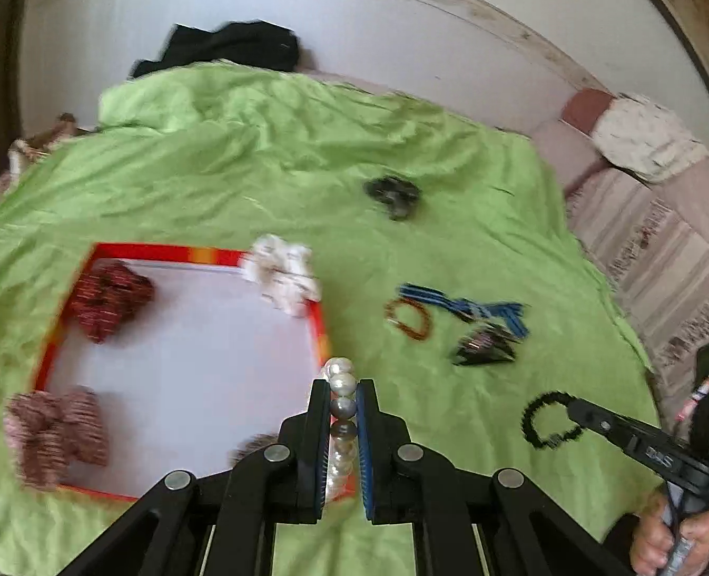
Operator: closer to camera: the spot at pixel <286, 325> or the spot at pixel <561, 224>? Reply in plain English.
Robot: It looks like the spot at pixel <286, 325> is nearer.
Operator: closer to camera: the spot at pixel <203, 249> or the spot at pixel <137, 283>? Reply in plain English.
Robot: It looks like the spot at pixel <137, 283> is nearer.
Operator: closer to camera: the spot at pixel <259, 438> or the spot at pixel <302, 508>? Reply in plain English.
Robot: It looks like the spot at pixel <302, 508> is nearer.
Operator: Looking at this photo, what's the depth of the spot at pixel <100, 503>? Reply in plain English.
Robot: It's about 0.136 metres away.
